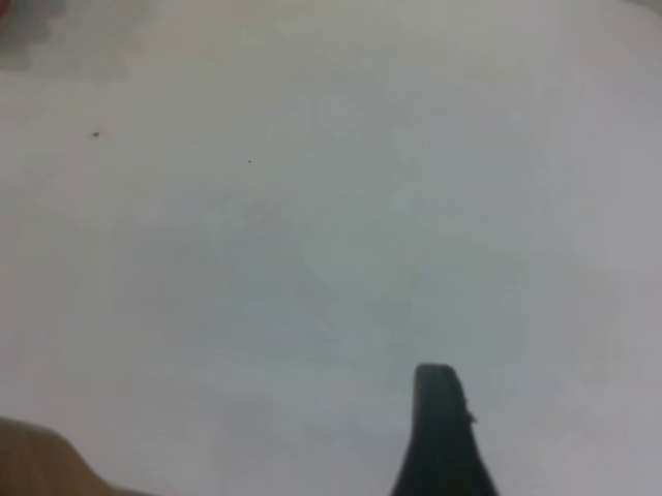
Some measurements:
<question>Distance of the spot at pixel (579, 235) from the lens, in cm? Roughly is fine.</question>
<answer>The spot at pixel (579, 235) is at a depth of 52 cm.</answer>
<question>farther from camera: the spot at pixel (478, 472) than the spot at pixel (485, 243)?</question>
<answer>no</answer>
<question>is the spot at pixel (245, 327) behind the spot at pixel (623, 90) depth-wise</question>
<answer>no</answer>
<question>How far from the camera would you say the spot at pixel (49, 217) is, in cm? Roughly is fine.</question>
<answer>The spot at pixel (49, 217) sits 49 cm from the camera.</answer>
